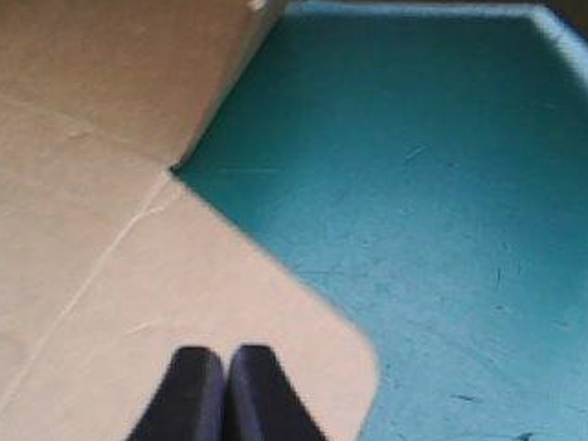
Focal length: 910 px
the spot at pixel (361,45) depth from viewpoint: 37cm.
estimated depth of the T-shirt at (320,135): Not found.
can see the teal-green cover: 1.
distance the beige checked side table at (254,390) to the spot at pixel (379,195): Not visible.
